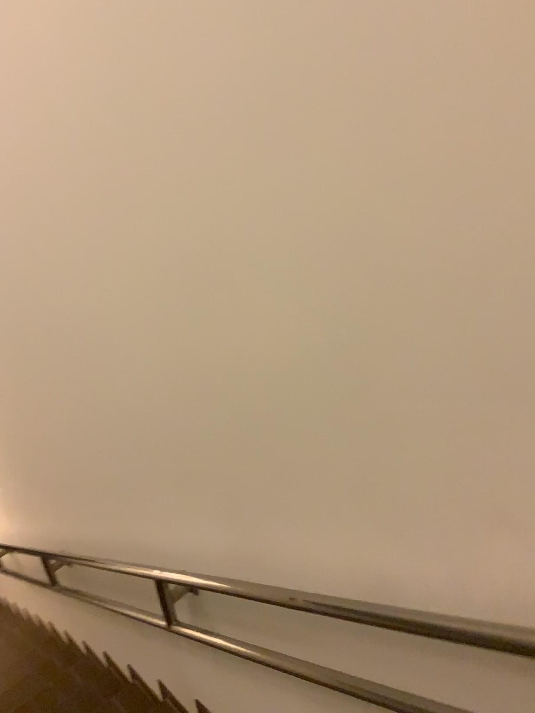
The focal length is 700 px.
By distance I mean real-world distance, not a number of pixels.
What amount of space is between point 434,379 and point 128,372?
92cm

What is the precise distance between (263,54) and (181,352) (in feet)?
2.19

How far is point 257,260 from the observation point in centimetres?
105

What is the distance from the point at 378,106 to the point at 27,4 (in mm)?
826

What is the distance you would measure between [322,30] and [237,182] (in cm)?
28

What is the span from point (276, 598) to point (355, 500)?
471 mm

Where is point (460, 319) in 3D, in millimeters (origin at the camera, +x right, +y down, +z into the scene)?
(221, -42, 796)

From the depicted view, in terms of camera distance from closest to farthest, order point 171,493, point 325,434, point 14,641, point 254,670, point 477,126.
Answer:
point 477,126, point 325,434, point 171,493, point 254,670, point 14,641

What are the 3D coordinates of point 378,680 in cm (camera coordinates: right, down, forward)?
(20, 58, 127)

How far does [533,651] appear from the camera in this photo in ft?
3.17

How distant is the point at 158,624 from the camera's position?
229 centimetres

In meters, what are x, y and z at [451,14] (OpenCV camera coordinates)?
(0.17, -0.32, 0.64)

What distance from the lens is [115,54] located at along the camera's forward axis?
109 centimetres

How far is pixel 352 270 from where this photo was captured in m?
0.90

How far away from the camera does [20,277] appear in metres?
1.94

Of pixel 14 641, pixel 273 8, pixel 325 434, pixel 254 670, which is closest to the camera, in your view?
pixel 273 8

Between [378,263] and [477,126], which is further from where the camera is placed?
[378,263]

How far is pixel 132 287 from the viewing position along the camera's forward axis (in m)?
1.42

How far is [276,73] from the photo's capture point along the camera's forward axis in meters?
0.84

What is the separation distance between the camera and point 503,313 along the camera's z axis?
29.4 inches

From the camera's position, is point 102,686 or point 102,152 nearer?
point 102,152

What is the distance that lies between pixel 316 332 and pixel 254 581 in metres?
0.80

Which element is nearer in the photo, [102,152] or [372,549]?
[372,549]
